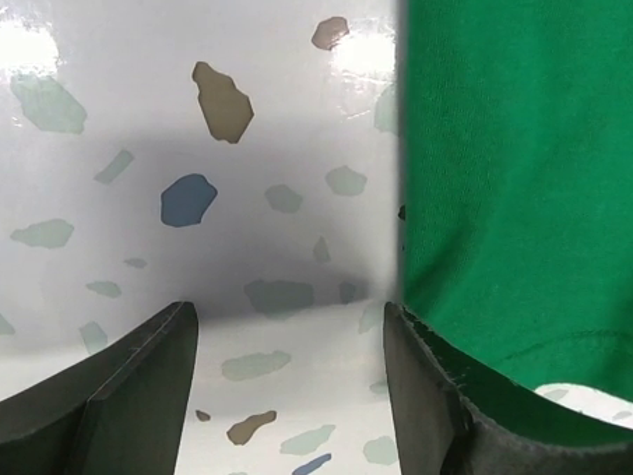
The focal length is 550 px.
Between the shirt seen at <561, 134> and the spot at pixel <573, 303>, the distance is 63 mm.
The distance separating the spot at pixel <246, 27> and the spot at pixel <123, 4> is roughly 25 mm.
In camera coordinates, the spot at pixel <275, 221> has a depth of 141 mm.
Of the pair the spot at pixel <579, 239> and the spot at pixel <123, 4>, the one farther out is the spot at pixel <579, 239>.
The camera's distance to the shirt seen at <561, 134> comes out to 140 mm.
In camera coordinates, the spot at pixel <573, 303> has a depth of 175 mm.
In camera coordinates, the spot at pixel <474, 161> has a depth of 139 mm.
Measured in 3D, the distance from the spot at pixel <579, 239> to the spot at pixel <474, 161> is 47 mm.
